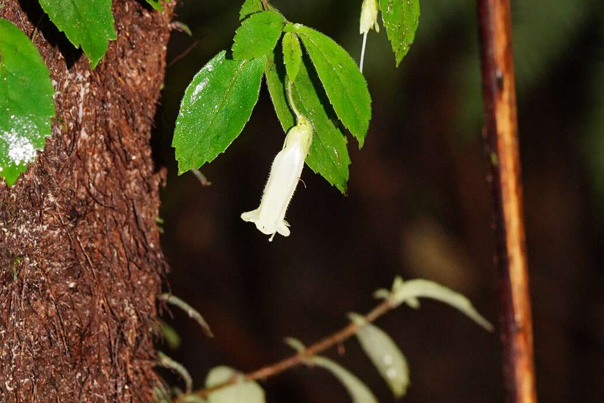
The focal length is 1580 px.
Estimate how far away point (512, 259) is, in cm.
44.9
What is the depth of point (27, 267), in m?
0.368
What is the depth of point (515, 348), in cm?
45.5
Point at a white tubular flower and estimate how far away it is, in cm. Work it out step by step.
Position in the image: (283, 181)
Opposite edges: (264, 232), (305, 118)
Apparent span = √((305 − 264)² + (232 − 118)²) = 121 px
Physical span ≈ 2.8 cm
Depth = focal length × physical span / apparent span = 1580 × 2.8 / 121 = 36.6 cm
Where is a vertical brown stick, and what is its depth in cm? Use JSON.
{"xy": [502, 185], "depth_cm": 44.8}
